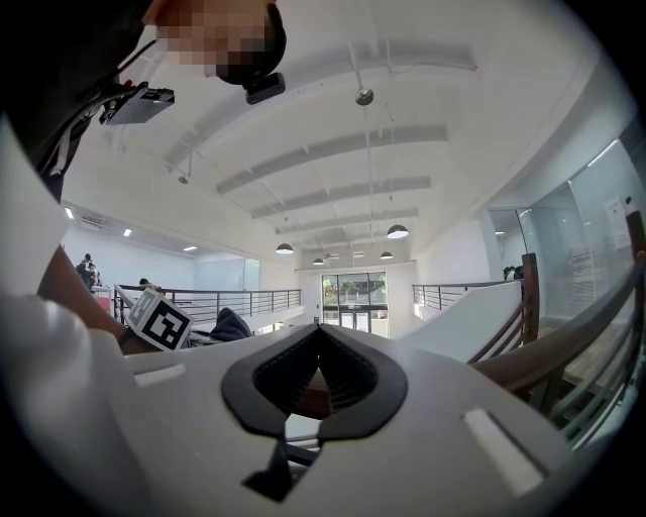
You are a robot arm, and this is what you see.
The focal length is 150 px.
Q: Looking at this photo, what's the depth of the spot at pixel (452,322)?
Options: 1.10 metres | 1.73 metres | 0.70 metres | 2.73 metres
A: 1.10 metres
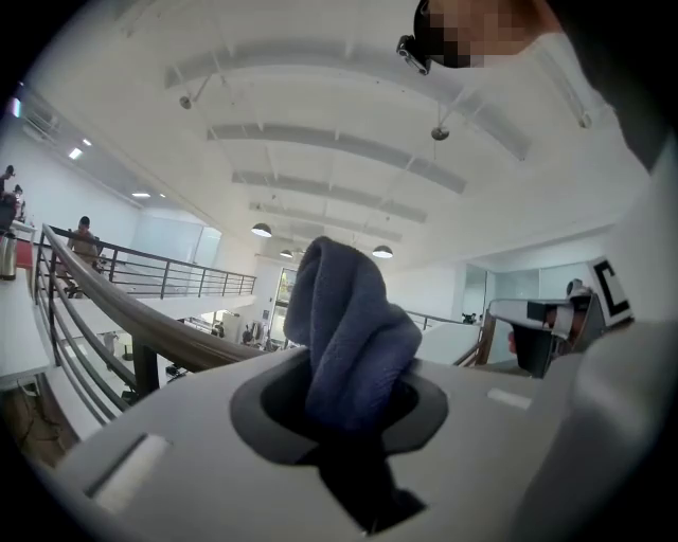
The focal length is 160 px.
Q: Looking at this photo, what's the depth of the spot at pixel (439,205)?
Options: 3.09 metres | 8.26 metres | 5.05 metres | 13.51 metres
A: 3.09 metres
